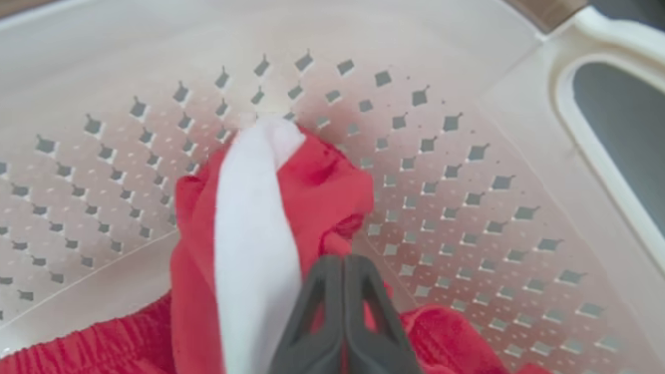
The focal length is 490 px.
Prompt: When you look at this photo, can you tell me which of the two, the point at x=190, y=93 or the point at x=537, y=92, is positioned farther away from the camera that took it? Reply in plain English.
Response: As for the point at x=190, y=93 and the point at x=537, y=92, the farther away is the point at x=190, y=93.

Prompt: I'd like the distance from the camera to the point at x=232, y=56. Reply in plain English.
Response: The distance from the camera to the point at x=232, y=56 comes out to 4.9 inches.

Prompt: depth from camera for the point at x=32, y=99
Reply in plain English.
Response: From the viewpoint of this photo, the point at x=32, y=99 is 4.2 inches away.

